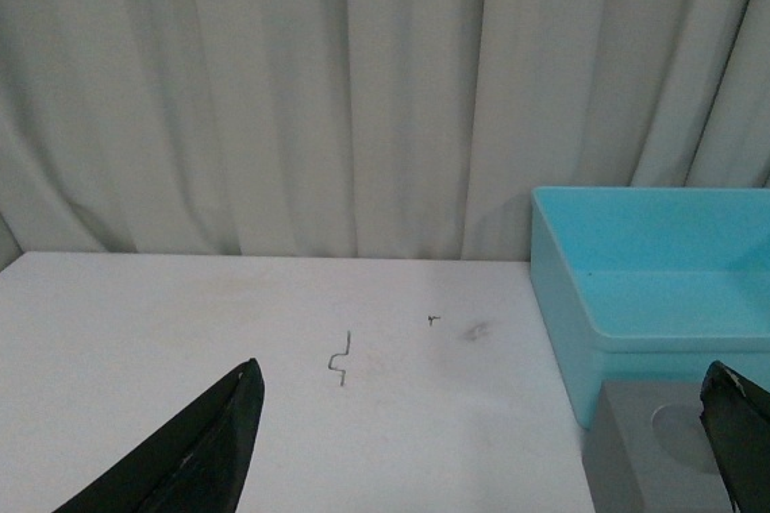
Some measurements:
The gap between the jaw tips and the round-recess cube near 659,474 is about 244 mm.
